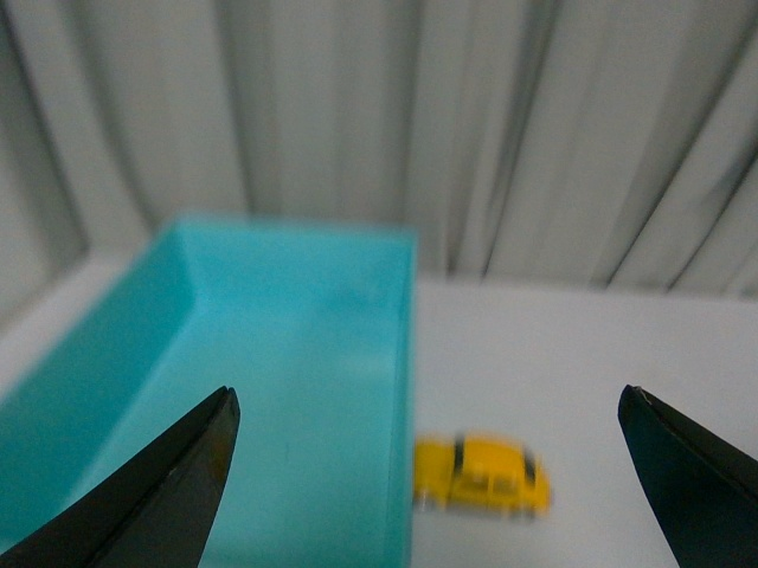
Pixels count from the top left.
Operator: Along the approach direction, how far must the gripper still advance to reach the toy at pixel (488, 472)?
Robot: Close to 0.135 m.
Operator: The toy at pixel (488, 472): lateral and vertical shift needed to align the TCP?
Robot: 0.065 m right and 0.194 m down in the gripper's own frame.
